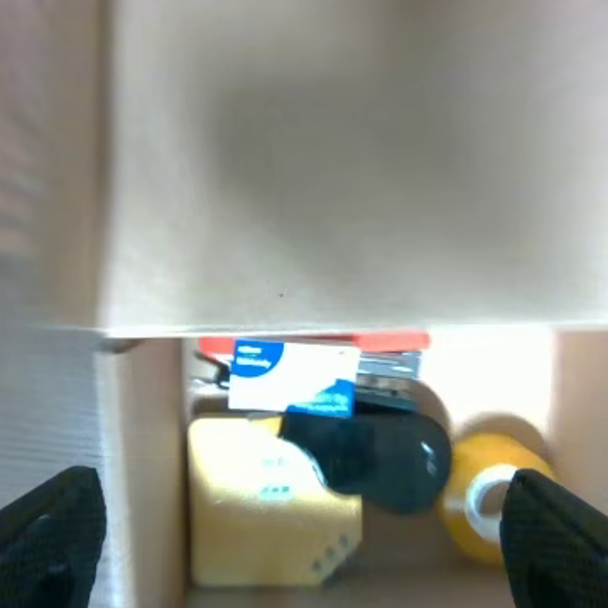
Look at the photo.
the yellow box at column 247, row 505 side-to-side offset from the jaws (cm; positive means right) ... -2.3
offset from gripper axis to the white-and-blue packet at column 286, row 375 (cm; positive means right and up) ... -0.4, -5.4
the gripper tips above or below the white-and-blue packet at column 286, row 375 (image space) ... below
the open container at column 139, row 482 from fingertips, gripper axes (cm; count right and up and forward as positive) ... -5.3, -6.4, 7.0
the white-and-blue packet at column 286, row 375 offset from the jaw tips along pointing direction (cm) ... 12.0
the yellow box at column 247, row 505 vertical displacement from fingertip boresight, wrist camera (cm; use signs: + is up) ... -12.4
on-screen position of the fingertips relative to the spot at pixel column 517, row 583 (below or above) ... above
